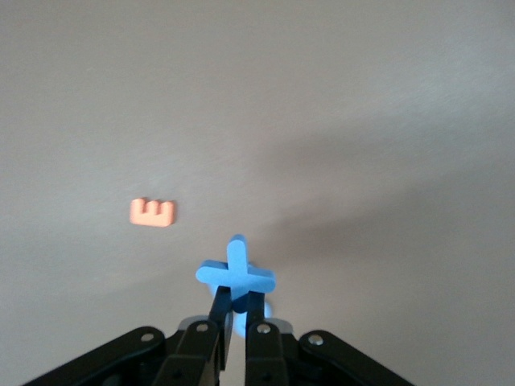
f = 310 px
distance the blue X-shaped letter at pixel <236, 273> to the orange letter at pixel <152, 211>: 12.7 cm.
the orange letter at pixel <152, 211>_width: 2.1 cm.
closer to viewer the blue X-shaped letter at pixel <236, 273> vs the orange letter at pixel <152, 211>: The blue X-shaped letter.
length of the orange letter at pixel <152, 211>: 3.6 cm.
